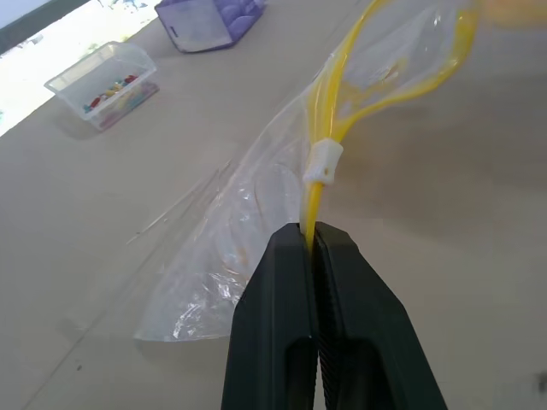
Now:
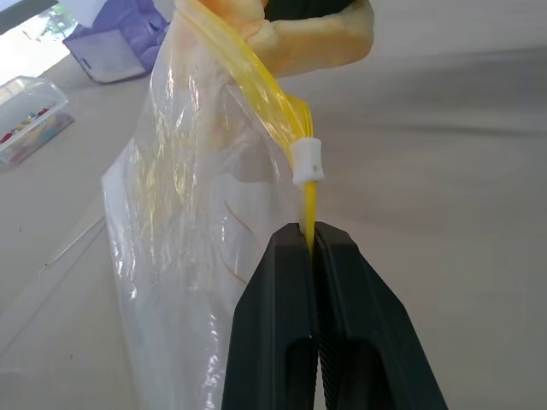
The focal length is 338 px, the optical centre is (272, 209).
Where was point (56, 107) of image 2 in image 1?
[145, 74]
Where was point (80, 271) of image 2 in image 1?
[173, 244]
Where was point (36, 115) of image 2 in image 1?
[123, 82]
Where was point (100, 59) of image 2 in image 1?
[188, 27]
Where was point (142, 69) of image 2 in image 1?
[229, 40]
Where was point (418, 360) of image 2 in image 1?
on the gripper
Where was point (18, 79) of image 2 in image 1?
[110, 45]
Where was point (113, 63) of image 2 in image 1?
[200, 32]
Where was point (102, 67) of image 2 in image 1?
[189, 35]
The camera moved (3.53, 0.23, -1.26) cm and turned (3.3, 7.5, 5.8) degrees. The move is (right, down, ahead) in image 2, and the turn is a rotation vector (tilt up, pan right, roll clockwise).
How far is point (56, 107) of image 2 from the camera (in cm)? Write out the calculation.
In image 1: (145, 74)
Lens distortion: small
Without the rotation = (145, 74) rotated by (-3.3, -7.5, -5.8) degrees = (82, 105)
Parallax in x = 82 − 56 = 26 px
Pixels from centre = 82 − 272 = -190 px
Depth = (focal length × move right − pixels from centre × move ahead) / parallax = (338 × 3.53 − (-190) × (-1.26)) / 26 = (1193.14 − 239.4) / 26 = 953.74 / 26 = 36.7 cm
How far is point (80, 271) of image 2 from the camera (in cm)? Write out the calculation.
In image 1: (173, 244)
Lens distortion: small
Without the rotation = (173, 244) rotated by (-3.3, -7.5, -5.8) degrees = (127, 279)
Parallax in x = 127 − 80 = 47 px
Pixels from centre = 127 − 272 = -145 px
Depth = (focal length × move right − pixels from centre × move ahead) / parallax = (338 × 3.53 − (-145) × (-1.26)) / 47 = (1193.14 − 182.7) / 47 = 1010.44 / 47 = 21.5 cm
